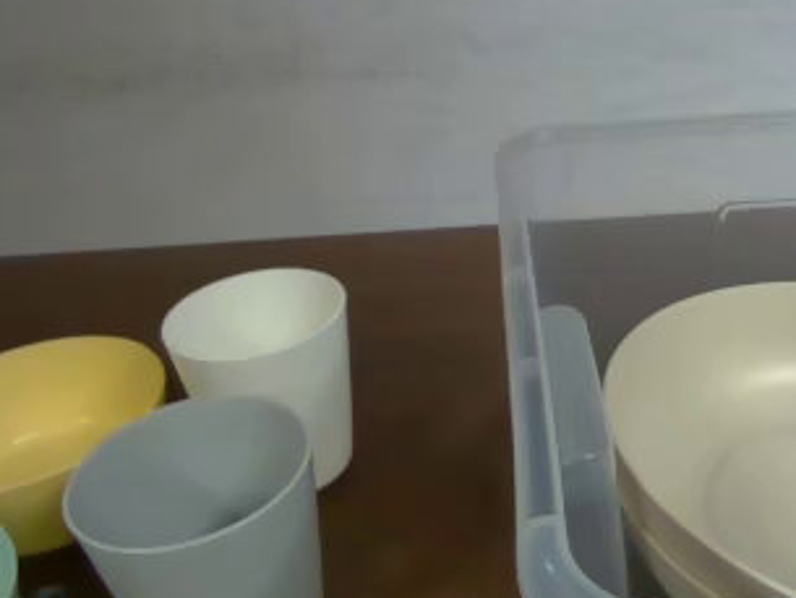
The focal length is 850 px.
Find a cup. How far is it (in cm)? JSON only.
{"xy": [257, 330], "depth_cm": 37.7}
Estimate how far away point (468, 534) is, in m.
0.352
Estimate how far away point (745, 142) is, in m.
0.366
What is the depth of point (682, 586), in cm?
25.4
